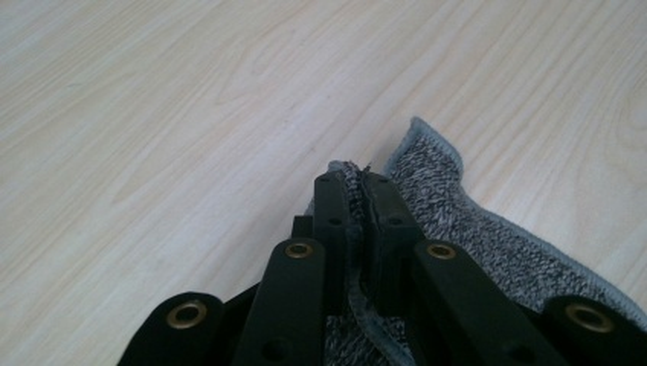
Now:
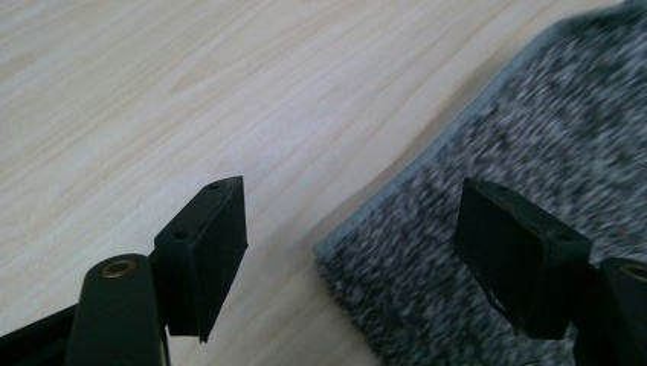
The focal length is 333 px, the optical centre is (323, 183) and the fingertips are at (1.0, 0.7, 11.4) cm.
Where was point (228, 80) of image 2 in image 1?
[159, 186]
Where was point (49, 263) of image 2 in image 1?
out of view
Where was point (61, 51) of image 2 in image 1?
[16, 178]
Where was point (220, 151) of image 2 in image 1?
[157, 251]
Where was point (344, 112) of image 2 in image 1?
[257, 201]
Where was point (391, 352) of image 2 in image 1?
out of view
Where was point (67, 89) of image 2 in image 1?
[25, 212]
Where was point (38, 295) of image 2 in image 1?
out of view
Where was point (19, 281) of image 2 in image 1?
out of view
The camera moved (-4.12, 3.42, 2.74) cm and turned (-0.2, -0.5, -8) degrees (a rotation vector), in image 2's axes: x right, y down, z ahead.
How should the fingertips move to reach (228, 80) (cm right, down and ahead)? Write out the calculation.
Same point in image 1: (159, 186)
Lens distortion: small
Without the rotation = (159, 186) rotated by (0.2, 0.5, 8) degrees = (164, 162)
Disparity in y = 162 − 80 = 82 px
Pixels from centre = 162 − 183 = -21 px
Depth = (focal length × move down − pixels from centre × move ahead) ÷ disparity = (333 × 3.42 − (-21) × 2.74) ÷ 82 = (1138.86 − (-57.54)) ÷ 82 = 1196.4 ÷ 82 = 14.6 cm
Right of the camera = (x − centre x) × depth ÷ focal length = (228 − 323) × 14.6 ÷ 333 = -4.2 cm
Down from the camera = (y − centre y) × depth ÷ focal length = (80 − 183) × 14.6 ÷ 333 = -4.5 cm
From the fingertips = (right, down, depth) − fingertips = (-4.2, -4.5, 14.6) − (1.0, 0.7, 11.4) = (-5.2, -5.2, 3.2) cm
Between the fingers? no
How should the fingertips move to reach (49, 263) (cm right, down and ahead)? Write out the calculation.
Same point in image 1: out of view, so can't triangulate
Depth ≈ 12.3 cm
Right of the camera ≈ -10.3 cm
Down from the camera ≈ 3.0 cm
From the fingertips = (right, down, depth) − fingertips = (-10.3, 3.0, 12.3) − (1.0, 0.7, 11.4) = (-11.3, 2.3, 0.9) cm
Between the fingers? no
